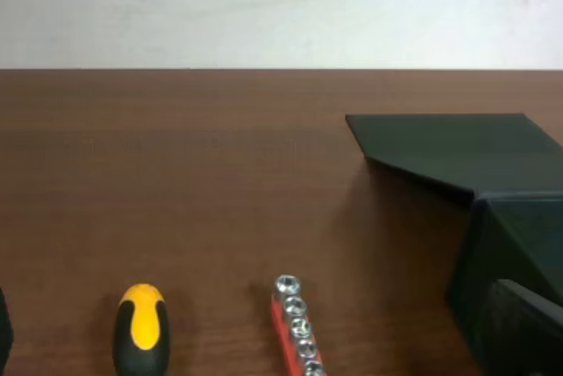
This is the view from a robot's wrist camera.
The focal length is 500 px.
Operator: Which side of the fingers is the yellow-and-black screwdriver at (143, 341) on, and how far over?
Robot: 54 millimeters left
Operator: Which direction along the image's vertical axis must the gripper shift to point at the yellow-and-black screwdriver at (143, 341)?
Robot: down
Operator: From this vantage point, how far off is the yellow-and-black screwdriver at (143, 341)?
Robot: 255 millimeters
